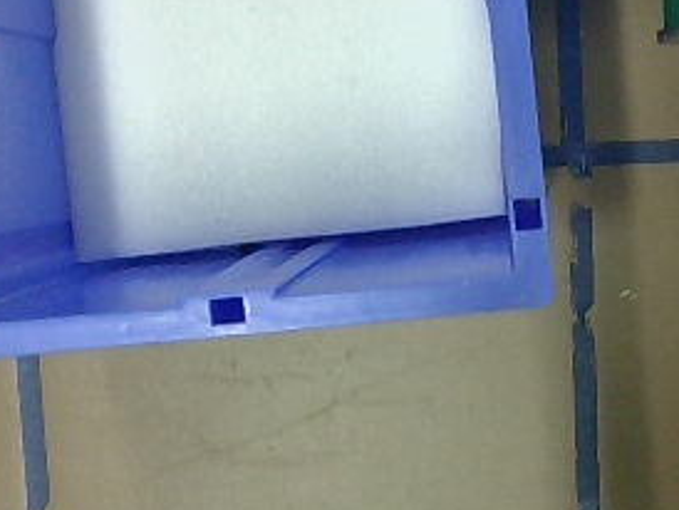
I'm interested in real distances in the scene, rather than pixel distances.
The spot at pixel column 573, row 134 to the spot at pixel column 486, row 427, how far?
Around 0.134 m.
At what distance from the camera does the spot at pixel column 258, row 367 appear?
Around 0.518 m.
How far back from the lens is the spot at pixel column 573, row 134?
Around 0.481 m.
does the spot at pixel column 588, row 115 sit further than 0.3 m away from the lens
Yep.
